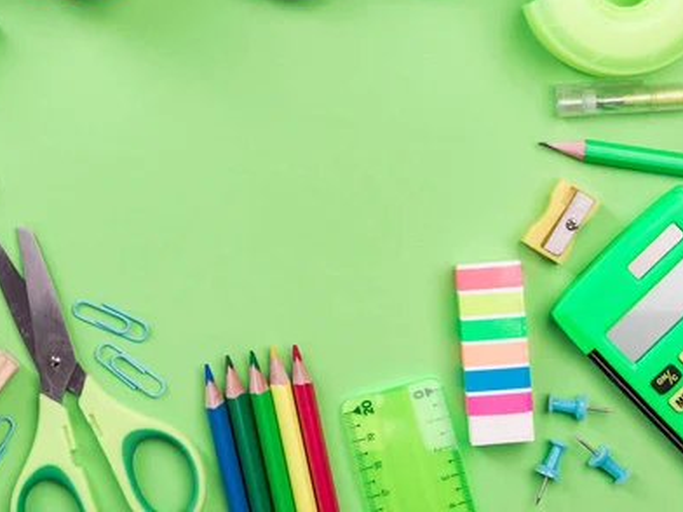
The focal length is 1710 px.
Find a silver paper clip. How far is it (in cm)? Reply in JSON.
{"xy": [117, 314], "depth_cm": 60.4}
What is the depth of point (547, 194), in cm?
61.1
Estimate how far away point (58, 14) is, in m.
0.608
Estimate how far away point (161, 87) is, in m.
0.609
